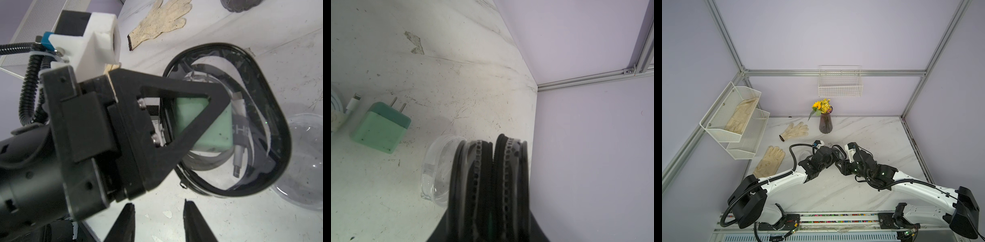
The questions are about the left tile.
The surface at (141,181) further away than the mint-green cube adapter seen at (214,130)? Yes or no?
No.
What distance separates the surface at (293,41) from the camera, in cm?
Close to 26.0 cm.
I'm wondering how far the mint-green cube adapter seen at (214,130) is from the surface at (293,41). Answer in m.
They're about 0.268 m apart.
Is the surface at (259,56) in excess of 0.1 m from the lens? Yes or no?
Yes.
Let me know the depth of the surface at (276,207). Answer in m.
0.206 m from the camera.
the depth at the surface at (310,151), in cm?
Estimated at 20.7 cm.
